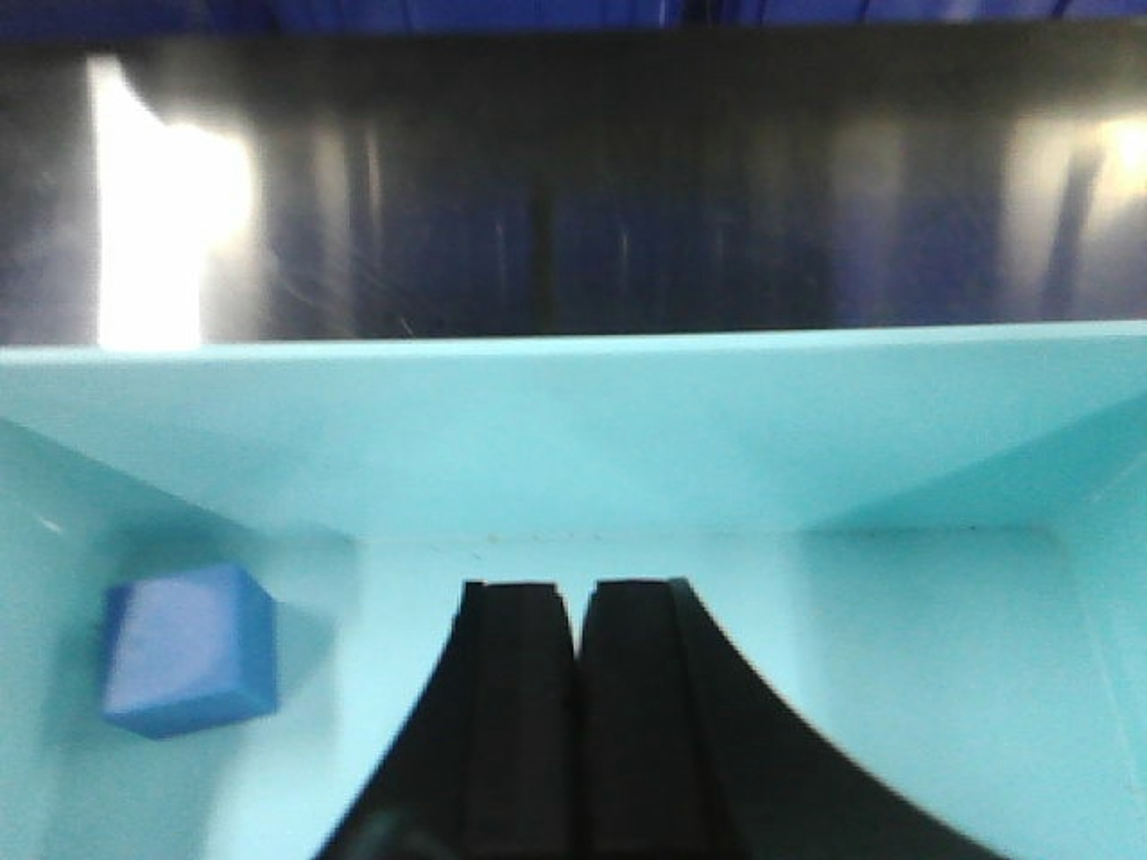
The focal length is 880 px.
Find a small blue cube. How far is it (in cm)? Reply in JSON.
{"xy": [189, 636], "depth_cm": 23.5}
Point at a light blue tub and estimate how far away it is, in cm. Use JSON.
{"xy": [902, 511], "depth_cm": 27.6}
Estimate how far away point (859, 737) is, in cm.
25.5
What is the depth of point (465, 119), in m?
0.391
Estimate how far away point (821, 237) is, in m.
0.353
